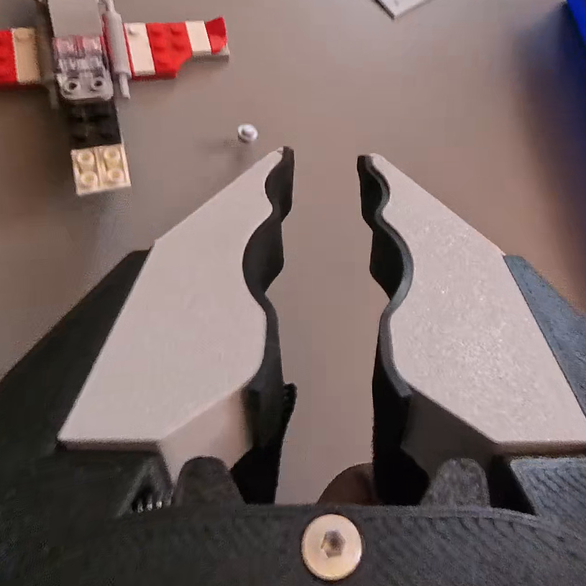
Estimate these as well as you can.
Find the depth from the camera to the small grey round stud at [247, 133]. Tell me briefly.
About 19.5 centimeters from the camera.
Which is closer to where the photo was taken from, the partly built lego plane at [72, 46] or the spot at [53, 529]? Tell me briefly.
The spot at [53, 529] is closer.
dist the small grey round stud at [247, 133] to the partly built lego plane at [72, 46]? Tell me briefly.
About 6.7 centimeters apart.
